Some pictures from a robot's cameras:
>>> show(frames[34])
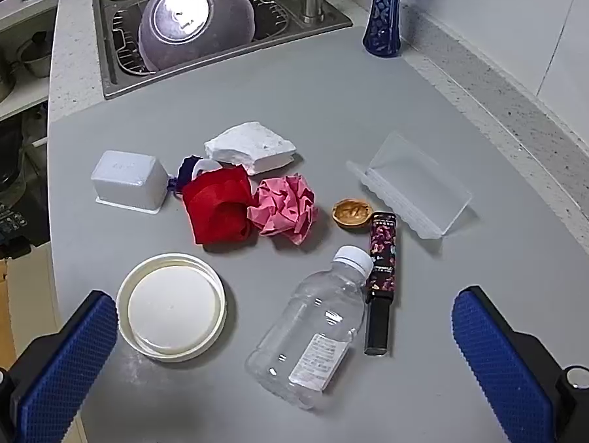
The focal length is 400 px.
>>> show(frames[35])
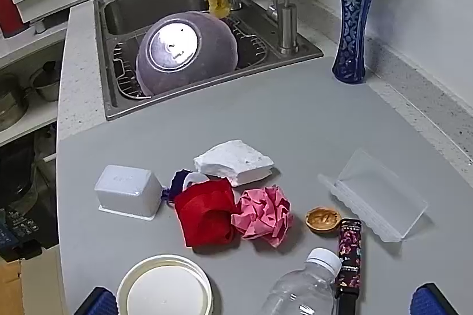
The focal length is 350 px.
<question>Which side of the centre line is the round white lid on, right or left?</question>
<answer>left</answer>
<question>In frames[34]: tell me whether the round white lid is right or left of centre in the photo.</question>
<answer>left</answer>
